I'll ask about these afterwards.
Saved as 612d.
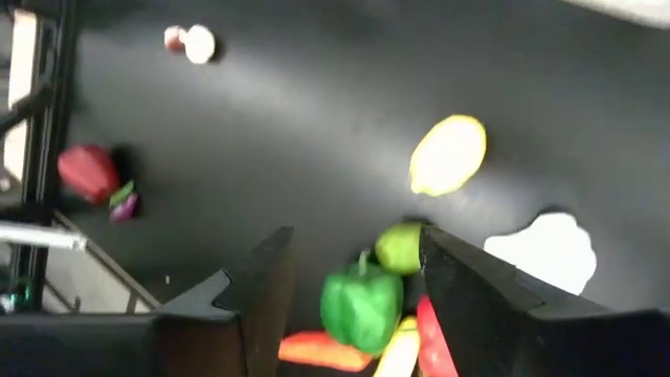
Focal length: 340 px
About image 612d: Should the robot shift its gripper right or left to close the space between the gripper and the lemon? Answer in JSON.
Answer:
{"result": "right"}
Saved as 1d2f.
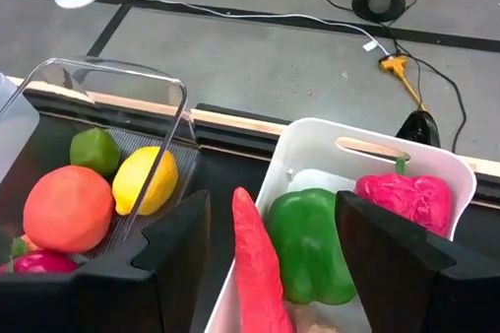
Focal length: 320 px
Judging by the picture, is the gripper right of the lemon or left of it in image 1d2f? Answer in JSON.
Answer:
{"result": "right"}
